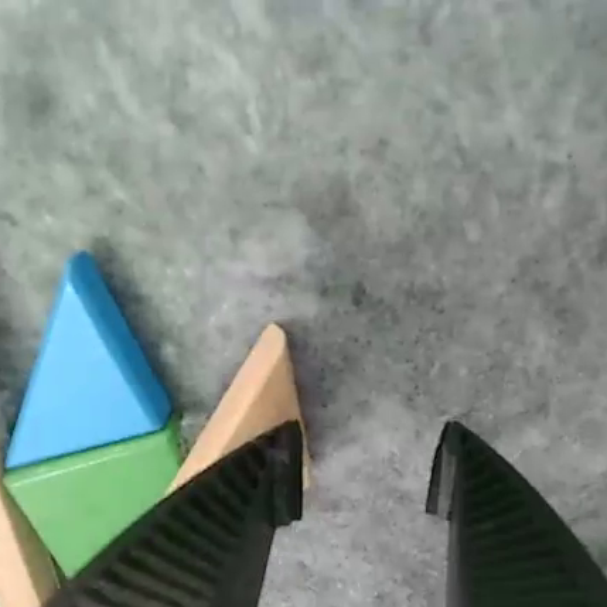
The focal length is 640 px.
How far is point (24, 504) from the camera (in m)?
0.124
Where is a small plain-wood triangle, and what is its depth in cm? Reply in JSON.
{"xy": [258, 402], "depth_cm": 11.1}
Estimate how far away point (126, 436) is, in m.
0.118
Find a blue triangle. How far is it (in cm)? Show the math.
Position in the image: (95, 389)
Opposite edges: (38, 357), (169, 399)
Size in pixels = √((169 − 38)² + (399 − 357)²) = 138 px
Physical size ≈ 2.4 cm
Depth = focal length × physical size / size in pixels = 640 × 2.4 / 138 = 11.1 cm
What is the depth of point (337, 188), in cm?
10.4
